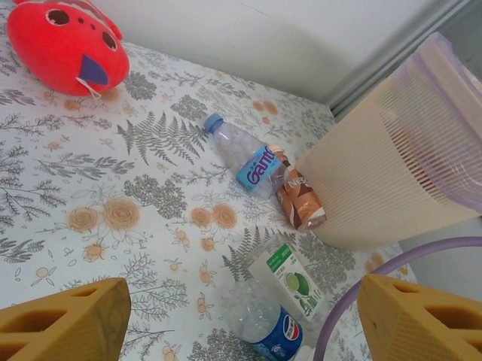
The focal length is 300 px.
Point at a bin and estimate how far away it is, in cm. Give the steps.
Location: (376, 187)
Endpoints: (355, 108), (461, 220)
Apparent size = √((461 − 355)² + (220 − 108)²) = 154 px
Real size ≈ 22.8 cm
Depth = focal length × real size / apparent size = 300 × 22.8 / 154 = 44.4 cm
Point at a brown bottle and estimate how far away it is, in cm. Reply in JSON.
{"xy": [297, 197], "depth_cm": 47.6}
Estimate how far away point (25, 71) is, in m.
0.372
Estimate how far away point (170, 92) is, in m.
0.505
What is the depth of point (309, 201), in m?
0.471
